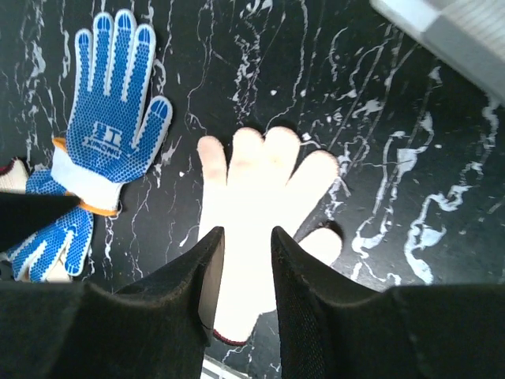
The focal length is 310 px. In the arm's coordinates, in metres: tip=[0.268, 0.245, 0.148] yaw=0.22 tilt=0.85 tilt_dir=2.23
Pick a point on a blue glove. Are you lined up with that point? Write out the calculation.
Blue glove: at (111, 149)
Spot straight below the gripper: (315, 200)
Gap right in the picture: about -0.231 m
Gap up in the picture: about 0.043 m
Picture right, in the arm's axes = (cos(yaw), sin(yaw)) = (cos(0.22), sin(0.22)) = (0.976, 0.218)
Picture up, in the arm's axes = (-sin(yaw), cos(yaw)) = (-0.218, 0.976)
Move = gap right * picture right + gap up * picture up = -0.231 * (0.976, 0.218) + 0.043 * (-0.218, 0.976) = (-0.235, -0.008) m
Target = tip + move = (0.268, 0.245) + (-0.235, -0.008) = (0.033, 0.237) m
Distance to move = sqrt((-0.235)^2 + (-0.008)^2) = 0.235 m
Lined up (within 0.02 m)? 0.235 >= 0.02, so no
